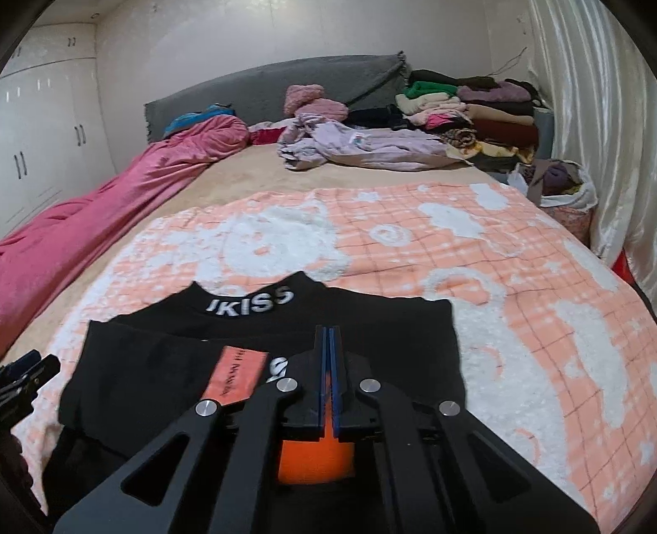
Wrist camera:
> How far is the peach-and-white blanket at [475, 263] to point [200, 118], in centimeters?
roughly 189.2 centimeters
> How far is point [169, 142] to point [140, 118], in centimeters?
roughly 123.7 centimeters
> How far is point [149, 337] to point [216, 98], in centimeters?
roughly 200.7 centimeters
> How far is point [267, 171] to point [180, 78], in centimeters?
roughly 183.9 centimeters
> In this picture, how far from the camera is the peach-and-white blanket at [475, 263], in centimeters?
roughly 29.0 centimeters
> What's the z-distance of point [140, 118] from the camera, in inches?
roughly 63.3 inches
